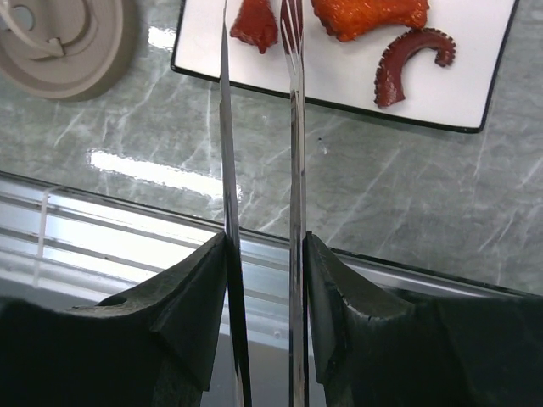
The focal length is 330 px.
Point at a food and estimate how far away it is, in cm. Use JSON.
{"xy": [345, 19], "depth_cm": 20.2}
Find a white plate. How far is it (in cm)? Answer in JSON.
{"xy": [450, 97], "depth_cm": 21.9}
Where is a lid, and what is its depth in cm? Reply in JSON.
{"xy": [66, 50], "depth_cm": 24.0}
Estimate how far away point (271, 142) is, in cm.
25.4
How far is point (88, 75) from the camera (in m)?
0.242
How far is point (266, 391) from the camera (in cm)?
29.9
